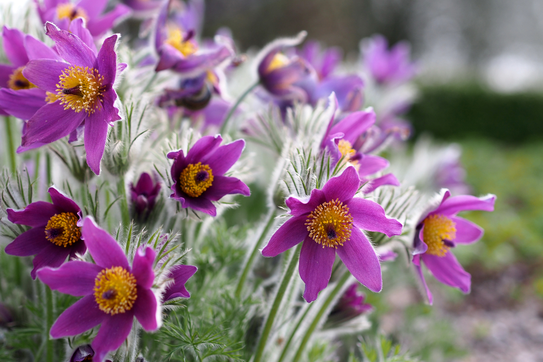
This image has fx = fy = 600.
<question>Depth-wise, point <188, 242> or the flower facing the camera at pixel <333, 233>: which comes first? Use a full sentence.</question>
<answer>In the depth comparison of point <188, 242> and the flower facing the camera at pixel <333, 233>, the closer one is the flower facing the camera at pixel <333, 233>.</answer>
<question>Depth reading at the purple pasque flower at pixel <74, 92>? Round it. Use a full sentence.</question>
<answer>Looking through the camera, the purple pasque flower at pixel <74, 92> is about 27 centimetres away.</answer>
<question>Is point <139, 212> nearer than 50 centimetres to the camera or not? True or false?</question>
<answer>true</answer>
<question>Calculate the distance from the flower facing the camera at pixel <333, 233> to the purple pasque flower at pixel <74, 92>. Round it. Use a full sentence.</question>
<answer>As the crow flies, the flower facing the camera at pixel <333, 233> to the purple pasque flower at pixel <74, 92> is 13 centimetres.</answer>
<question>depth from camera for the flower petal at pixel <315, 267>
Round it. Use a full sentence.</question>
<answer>The range from the camera to the flower petal at pixel <315, 267> is 27 centimetres.</answer>
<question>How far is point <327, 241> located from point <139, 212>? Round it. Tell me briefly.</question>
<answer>The distance separating point <327, 241> and point <139, 212> is roughly 10 centimetres.</answer>
